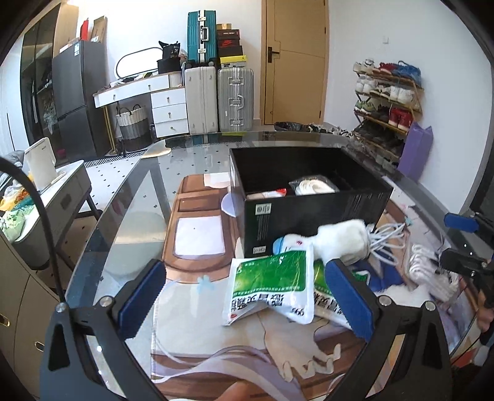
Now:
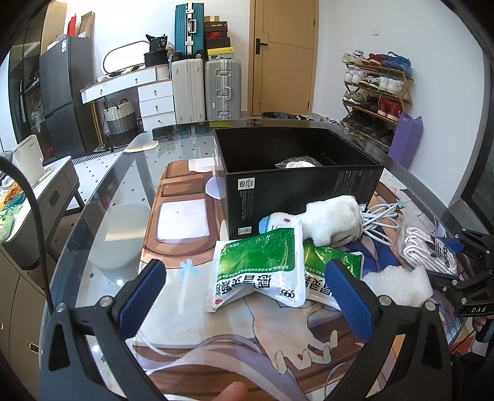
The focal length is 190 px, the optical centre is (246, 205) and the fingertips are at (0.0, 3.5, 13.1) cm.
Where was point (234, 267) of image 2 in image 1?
[250, 285]
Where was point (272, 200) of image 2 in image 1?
[286, 222]
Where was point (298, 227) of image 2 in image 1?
[309, 249]
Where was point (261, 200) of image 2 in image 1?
[276, 222]
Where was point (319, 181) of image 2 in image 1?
[330, 204]
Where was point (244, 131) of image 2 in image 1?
[259, 150]
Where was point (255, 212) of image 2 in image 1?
[270, 233]
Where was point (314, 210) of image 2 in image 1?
[325, 233]
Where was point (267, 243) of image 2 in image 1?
[281, 264]
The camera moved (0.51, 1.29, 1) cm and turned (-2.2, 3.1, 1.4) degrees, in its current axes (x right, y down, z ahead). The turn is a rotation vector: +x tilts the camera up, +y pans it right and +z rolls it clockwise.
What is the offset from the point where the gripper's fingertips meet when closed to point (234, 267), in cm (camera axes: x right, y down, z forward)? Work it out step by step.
Match in image 1: (250, 285)
Lens distortion: too large to triangulate
Depth by eye ≈ 13.8 cm
Right of the camera ≈ -0.9 cm
Down from the camera ≈ 4.7 cm
Offset = (right, down, depth) − fingertips = (-0.9, 4.7, 13.8) − (0.0, 3.5, 13.1) = (-0.9, 1.2, 0.7) cm
If I closed now, would that point be between the fingertips? maybe
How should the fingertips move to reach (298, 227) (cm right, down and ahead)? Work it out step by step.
Match in image 1: (309, 249)
Lens distortion: too large to triangulate
Depth by eye ≈ 14.4 cm
Right of the camera ≈ 4.1 cm
Down from the camera ≈ 1.7 cm
Offset = (right, down, depth) − fingertips = (4.1, 1.7, 14.4) − (0.0, 3.5, 13.1) = (4.1, -1.8, 1.3) cm
If I closed now, would that point be between the fingertips? no
